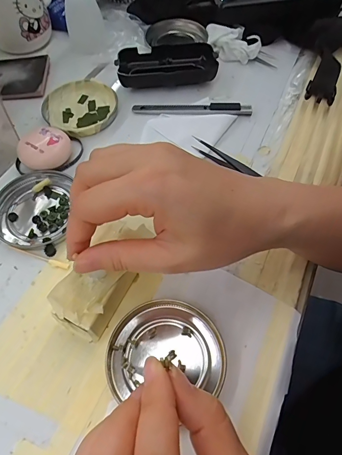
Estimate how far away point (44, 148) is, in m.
0.306
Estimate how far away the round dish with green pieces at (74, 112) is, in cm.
35.7
